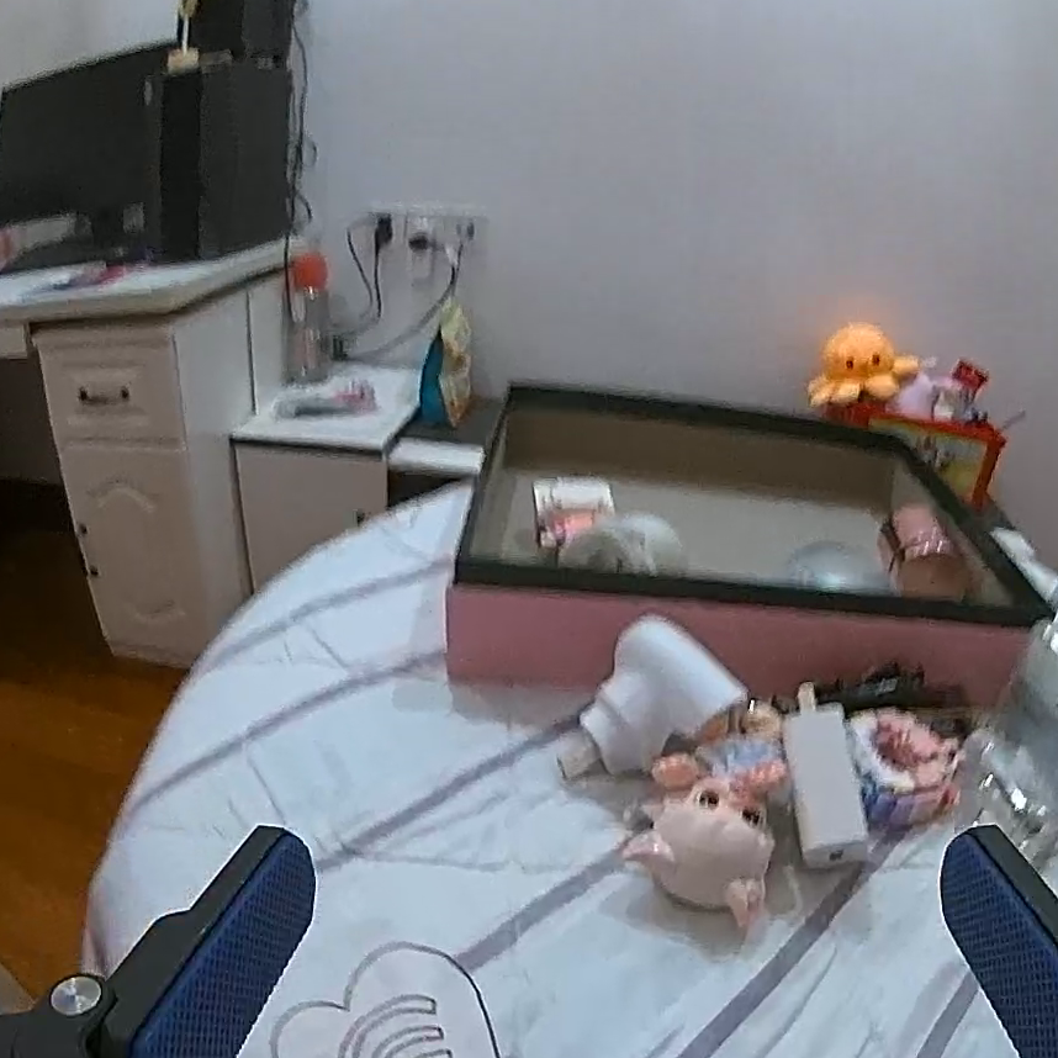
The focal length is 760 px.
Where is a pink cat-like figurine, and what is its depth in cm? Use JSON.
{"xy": [710, 845], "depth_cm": 23.0}
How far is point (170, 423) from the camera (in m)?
1.025
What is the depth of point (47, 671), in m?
1.221
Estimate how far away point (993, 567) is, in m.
0.380
